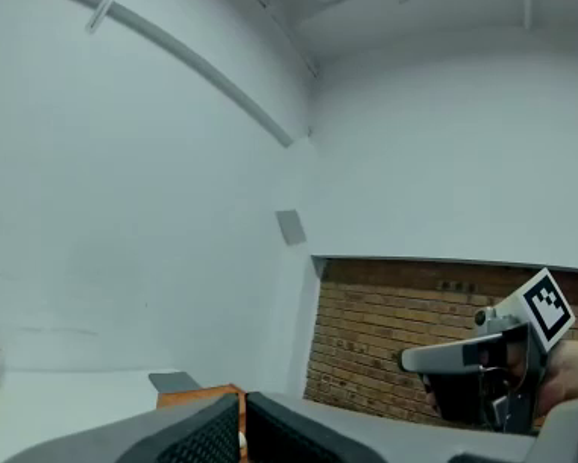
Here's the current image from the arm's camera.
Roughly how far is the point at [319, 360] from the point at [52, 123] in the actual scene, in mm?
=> 1754 millimetres
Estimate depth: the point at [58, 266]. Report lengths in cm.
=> 47.3 centimetres
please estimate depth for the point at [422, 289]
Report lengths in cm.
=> 120.5 centimetres
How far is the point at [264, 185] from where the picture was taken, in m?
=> 1.365 metres
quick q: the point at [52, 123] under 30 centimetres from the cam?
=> No
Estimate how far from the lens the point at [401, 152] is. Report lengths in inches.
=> 53.6 inches
